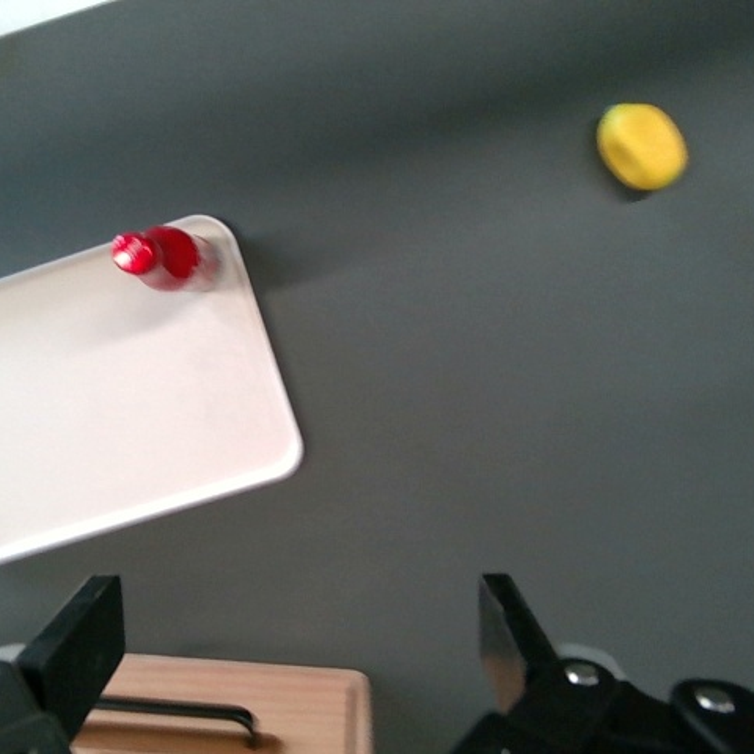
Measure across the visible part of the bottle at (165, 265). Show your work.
Actual span ≈ 4.7 cm
Edges: (165, 226), (165, 289)
Apparent span = 289 - 226 = 63 px
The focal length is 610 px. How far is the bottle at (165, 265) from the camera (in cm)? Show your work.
Distance from the camera = focal length · actual span / apparent span = 610 · 4.7 / 63 = 45.5 cm
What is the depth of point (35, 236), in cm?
57.8
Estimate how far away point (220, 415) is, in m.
0.599
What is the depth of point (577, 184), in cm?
57.2
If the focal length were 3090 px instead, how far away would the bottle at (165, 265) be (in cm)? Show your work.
Distance from the camera = focal length · actual span / apparent span = 3090 · 4.7 / 63 = 230.5 cm
